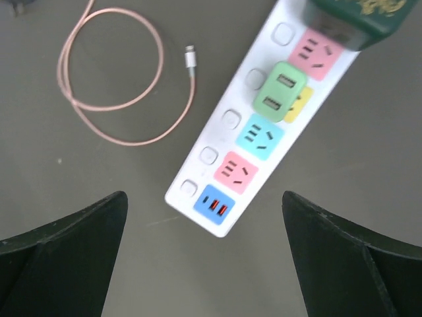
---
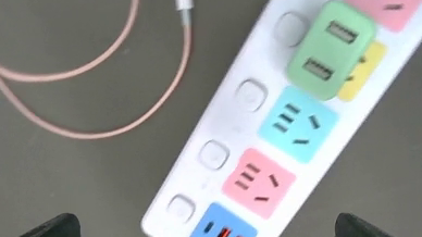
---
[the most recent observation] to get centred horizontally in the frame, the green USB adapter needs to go left.
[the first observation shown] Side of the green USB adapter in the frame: right.
